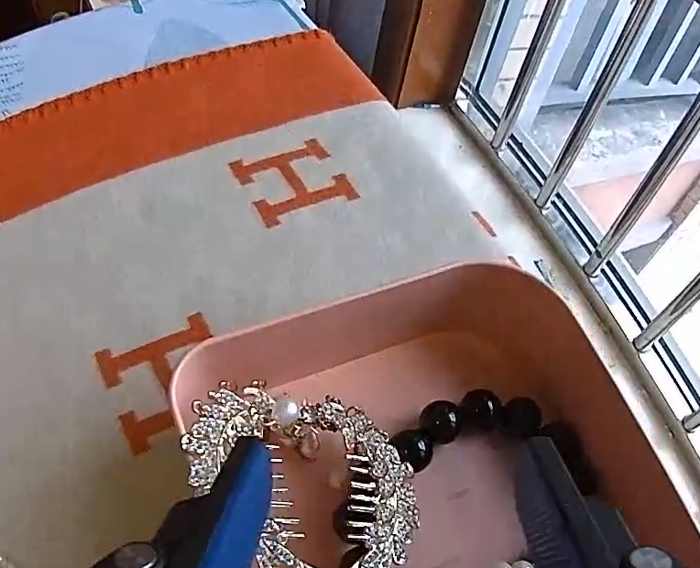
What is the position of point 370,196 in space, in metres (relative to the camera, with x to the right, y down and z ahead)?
(0.009, -0.040, 0.257)

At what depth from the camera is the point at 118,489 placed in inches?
6.85

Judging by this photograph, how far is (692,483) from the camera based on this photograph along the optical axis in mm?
552

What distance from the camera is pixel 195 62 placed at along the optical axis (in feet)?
0.99

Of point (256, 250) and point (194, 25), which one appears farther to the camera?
point (194, 25)

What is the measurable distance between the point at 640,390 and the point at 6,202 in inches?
26.14

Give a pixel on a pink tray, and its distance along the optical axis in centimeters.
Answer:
[244, 348], 16.6 centimeters

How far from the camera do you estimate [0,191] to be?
0.24 meters

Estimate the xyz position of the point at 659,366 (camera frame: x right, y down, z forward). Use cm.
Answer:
(37.6, 9.9, 60.8)

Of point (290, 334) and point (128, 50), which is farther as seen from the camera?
point (128, 50)

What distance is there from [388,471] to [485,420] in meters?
0.04

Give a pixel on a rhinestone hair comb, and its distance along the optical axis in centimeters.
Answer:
(390, 495), 16.1 centimeters

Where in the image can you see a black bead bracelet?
[482, 412]

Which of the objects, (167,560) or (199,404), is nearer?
(167,560)

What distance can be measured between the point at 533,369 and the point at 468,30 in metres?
0.69

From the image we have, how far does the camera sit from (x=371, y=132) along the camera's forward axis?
0.924 feet

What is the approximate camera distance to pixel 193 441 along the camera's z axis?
140 mm

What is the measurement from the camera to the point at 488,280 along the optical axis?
19.0 centimetres

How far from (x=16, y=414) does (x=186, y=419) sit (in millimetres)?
89

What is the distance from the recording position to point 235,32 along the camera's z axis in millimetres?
326
